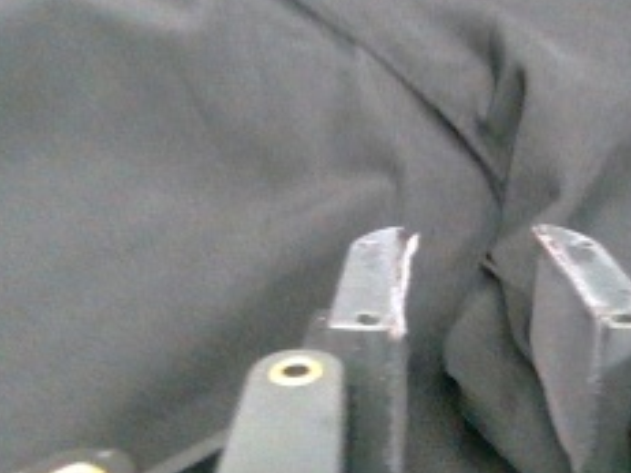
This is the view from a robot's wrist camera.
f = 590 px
Operator: Point to a black cloth, then give the depth in mm.
Robot: x=105, y=121, 176 mm
Operator: What's the distance to pixel x=61, y=332 from the camera position (mm)? Digits only.
Robot: 123
